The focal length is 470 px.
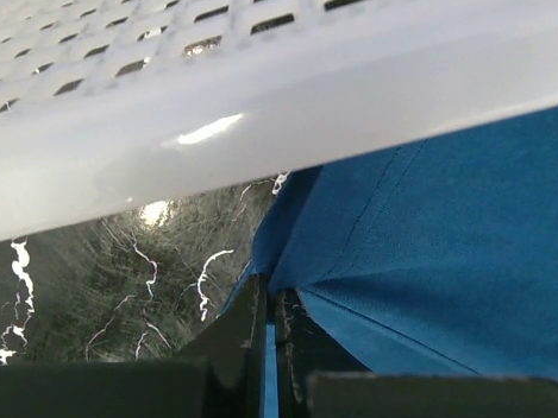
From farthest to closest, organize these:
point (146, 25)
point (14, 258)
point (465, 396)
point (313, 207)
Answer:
point (14, 258)
point (313, 207)
point (146, 25)
point (465, 396)

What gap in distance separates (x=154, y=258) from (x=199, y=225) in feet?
0.09

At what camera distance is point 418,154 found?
0.16m

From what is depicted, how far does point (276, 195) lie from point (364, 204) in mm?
34

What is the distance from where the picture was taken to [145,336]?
0.21 metres

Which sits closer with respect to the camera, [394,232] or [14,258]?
[394,232]

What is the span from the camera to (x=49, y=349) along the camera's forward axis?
219mm

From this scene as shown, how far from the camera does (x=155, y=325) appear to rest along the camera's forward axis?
0.681 ft

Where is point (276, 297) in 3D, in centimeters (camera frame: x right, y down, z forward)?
(-0.1, 2.4, 12.5)

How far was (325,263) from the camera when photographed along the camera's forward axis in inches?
6.43

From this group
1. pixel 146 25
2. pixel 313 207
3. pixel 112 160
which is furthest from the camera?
pixel 313 207

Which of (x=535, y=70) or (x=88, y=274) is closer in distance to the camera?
(x=535, y=70)

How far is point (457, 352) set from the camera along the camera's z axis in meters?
0.18

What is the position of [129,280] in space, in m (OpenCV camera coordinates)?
(-0.064, 0.031, 0.197)

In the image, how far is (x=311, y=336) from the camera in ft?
0.31

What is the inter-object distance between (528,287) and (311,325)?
11.2cm

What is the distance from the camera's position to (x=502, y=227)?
16.4cm

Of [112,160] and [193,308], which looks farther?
[193,308]

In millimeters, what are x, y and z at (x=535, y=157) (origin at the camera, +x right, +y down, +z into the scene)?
(86, -17, 154)

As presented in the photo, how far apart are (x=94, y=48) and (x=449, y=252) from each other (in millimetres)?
134

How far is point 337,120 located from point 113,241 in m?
0.16

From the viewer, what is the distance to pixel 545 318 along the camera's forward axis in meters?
0.18

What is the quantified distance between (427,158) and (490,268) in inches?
1.94
